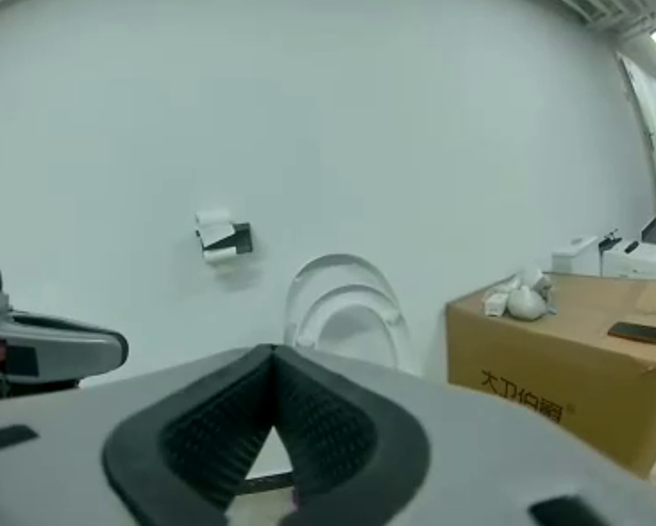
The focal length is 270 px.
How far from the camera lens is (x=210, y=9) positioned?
29.55 inches

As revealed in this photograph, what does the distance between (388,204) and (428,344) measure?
1.994 ft

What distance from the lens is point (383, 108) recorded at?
101.2 cm

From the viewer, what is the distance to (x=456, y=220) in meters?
1.152

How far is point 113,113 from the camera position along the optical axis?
0.695m

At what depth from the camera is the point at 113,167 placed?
72.4 cm

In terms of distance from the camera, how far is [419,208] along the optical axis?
42.84 inches

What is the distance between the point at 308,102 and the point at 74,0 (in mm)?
1280

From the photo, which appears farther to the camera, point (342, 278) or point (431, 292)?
point (431, 292)

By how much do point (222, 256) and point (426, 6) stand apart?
1639mm

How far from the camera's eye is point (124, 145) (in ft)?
2.382

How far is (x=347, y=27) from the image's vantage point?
0.939m

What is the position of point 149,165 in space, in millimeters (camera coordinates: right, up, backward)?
(-619, 327, -765)

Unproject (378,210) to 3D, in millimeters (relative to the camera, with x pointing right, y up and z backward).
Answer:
(195, 198, -1032)

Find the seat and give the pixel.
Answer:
[347, 315]

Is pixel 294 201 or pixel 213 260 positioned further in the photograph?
pixel 294 201

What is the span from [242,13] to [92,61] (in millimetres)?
677
